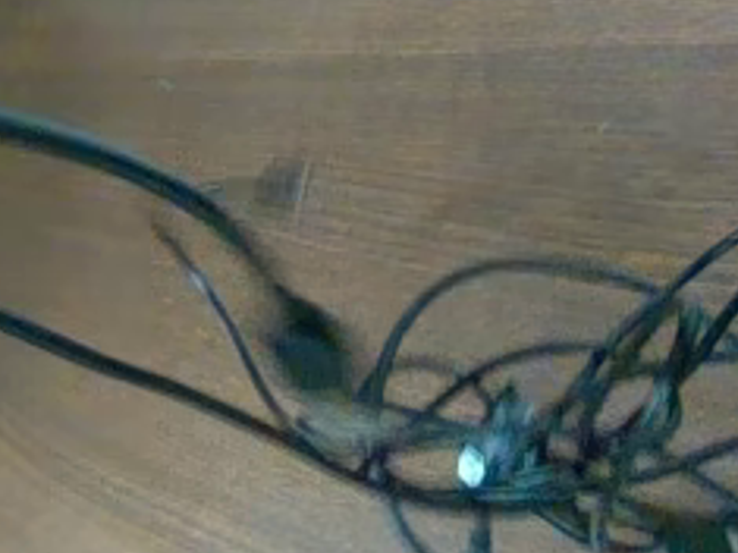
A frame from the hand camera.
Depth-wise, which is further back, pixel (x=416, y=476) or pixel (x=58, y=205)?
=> pixel (x=58, y=205)
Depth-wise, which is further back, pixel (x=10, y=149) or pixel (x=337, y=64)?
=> pixel (x=10, y=149)
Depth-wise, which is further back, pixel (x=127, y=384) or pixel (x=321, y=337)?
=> pixel (x=127, y=384)
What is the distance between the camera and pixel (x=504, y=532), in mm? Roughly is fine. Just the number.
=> 400
